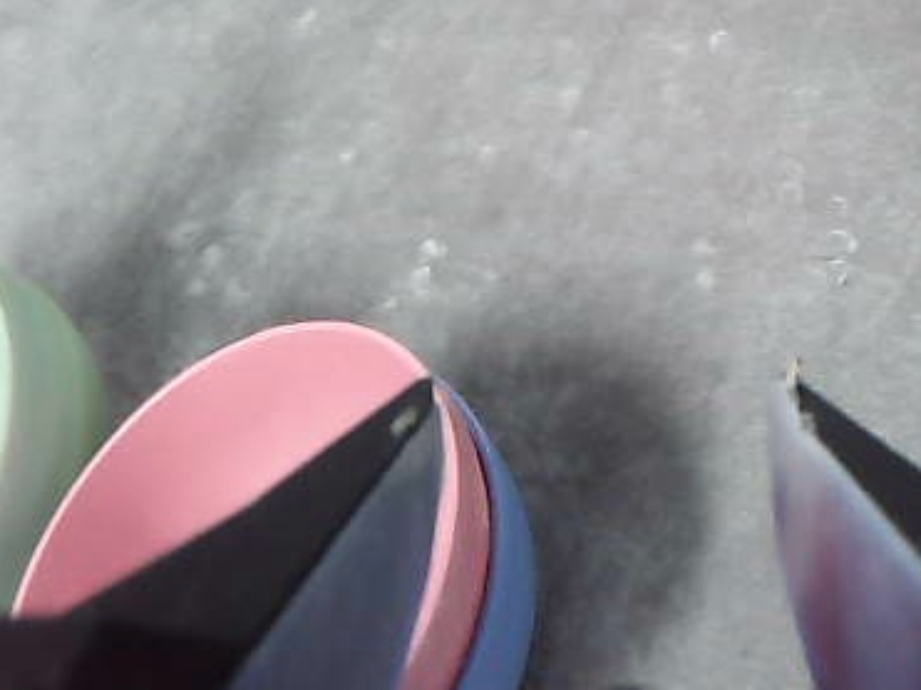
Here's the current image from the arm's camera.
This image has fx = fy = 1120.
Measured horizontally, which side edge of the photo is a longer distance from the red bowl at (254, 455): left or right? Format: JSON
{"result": "right"}

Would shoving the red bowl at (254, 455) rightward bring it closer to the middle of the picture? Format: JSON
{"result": "yes"}

